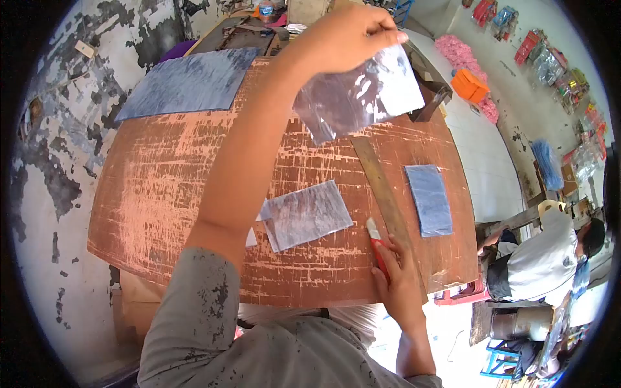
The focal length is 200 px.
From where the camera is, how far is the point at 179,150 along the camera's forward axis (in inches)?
16.72

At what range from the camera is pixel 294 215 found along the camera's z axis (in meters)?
0.401

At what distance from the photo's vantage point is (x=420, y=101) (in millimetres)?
224

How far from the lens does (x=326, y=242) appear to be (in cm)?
39.2

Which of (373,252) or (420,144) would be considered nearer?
(373,252)

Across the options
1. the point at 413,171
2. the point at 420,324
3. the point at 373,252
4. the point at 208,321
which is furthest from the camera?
the point at 413,171

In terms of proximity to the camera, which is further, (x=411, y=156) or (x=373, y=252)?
(x=411, y=156)

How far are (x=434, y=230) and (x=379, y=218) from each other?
0.151 meters

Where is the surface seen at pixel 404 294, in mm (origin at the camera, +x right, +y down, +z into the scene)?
(153, 177, 287)

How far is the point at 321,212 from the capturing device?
408 millimetres

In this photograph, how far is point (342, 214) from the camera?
0.412 meters

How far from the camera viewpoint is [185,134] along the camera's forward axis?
44.4cm

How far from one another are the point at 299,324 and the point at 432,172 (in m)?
0.508

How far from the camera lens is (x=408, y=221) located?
0.424 metres

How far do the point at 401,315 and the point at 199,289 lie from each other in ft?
1.066

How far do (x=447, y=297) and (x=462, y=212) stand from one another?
1005mm

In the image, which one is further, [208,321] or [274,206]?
[274,206]

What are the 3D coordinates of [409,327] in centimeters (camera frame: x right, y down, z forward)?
(17.7, 25.5, 27.9)

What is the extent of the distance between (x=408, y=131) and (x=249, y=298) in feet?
1.931

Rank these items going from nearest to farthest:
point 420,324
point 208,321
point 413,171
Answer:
1. point 208,321
2. point 420,324
3. point 413,171

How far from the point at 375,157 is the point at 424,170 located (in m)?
0.140

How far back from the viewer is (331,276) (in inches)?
14.55

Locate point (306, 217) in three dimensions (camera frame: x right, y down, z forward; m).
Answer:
(-0.019, 0.051, 0.404)
